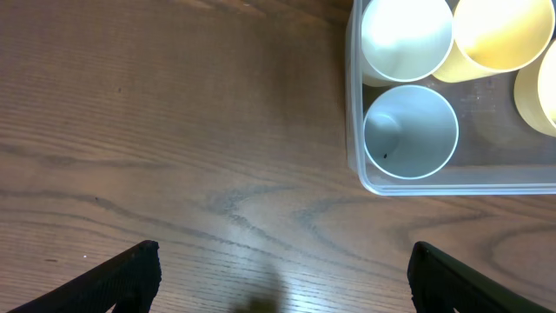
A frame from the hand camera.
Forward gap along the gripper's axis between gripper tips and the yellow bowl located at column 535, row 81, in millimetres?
200
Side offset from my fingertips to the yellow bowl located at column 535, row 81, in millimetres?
244 to the right
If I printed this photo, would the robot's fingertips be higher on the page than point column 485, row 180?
no
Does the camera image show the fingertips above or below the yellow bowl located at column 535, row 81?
below
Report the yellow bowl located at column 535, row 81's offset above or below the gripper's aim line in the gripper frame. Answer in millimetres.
20 up
